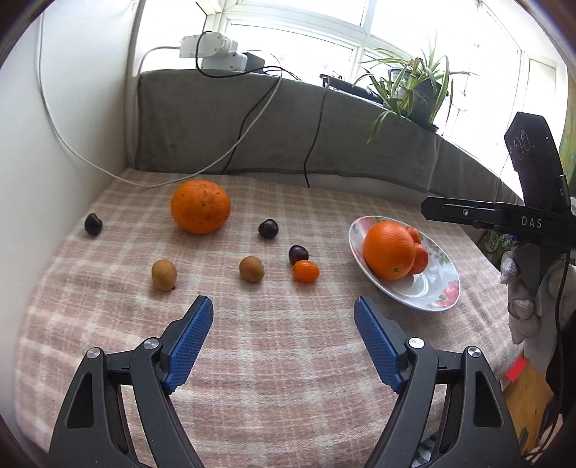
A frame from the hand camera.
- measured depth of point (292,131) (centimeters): 36.7
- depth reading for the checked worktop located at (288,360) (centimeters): 16.1
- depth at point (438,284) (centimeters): 24.6
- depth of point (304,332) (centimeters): 18.5
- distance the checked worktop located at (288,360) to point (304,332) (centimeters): 3.1
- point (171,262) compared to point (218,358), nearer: point (218,358)
